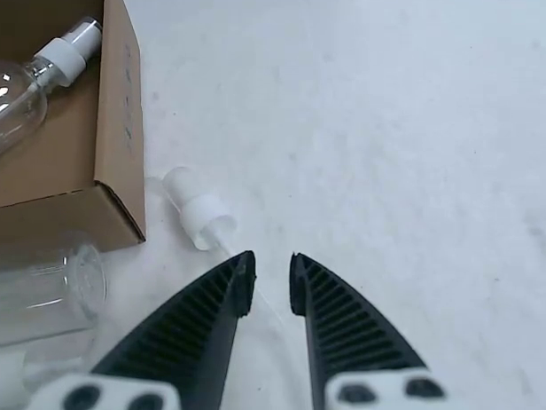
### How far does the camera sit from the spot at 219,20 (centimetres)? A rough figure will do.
The depth is 31 cm.

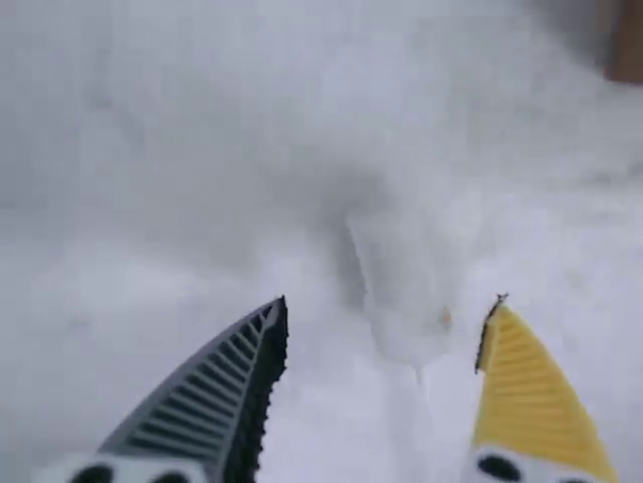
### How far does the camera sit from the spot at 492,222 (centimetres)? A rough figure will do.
The depth is 14 cm.

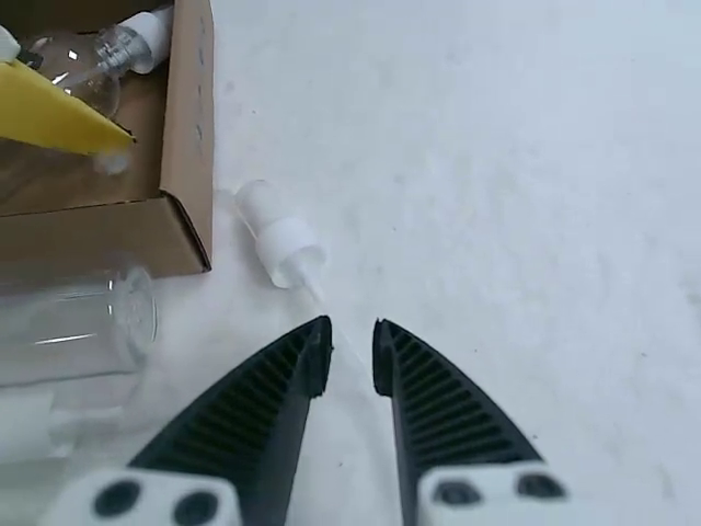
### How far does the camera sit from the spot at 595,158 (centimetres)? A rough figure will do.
The depth is 24 cm.

